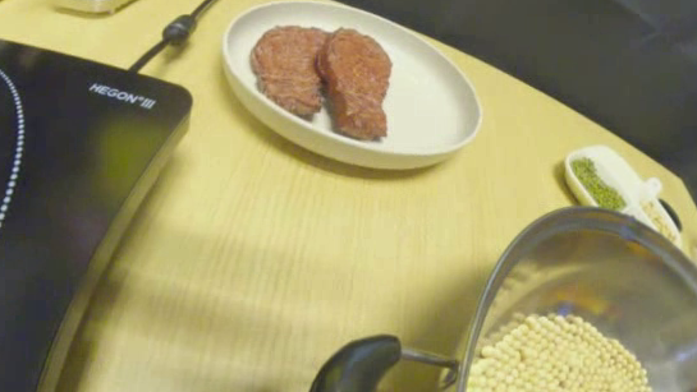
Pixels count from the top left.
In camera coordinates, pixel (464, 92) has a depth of 343 millimetres.
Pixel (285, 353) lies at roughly 167 millimetres from the camera.
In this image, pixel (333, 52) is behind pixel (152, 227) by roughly 104 millimetres.
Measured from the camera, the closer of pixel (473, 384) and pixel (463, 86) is pixel (473, 384).
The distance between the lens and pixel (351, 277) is 207 millimetres.
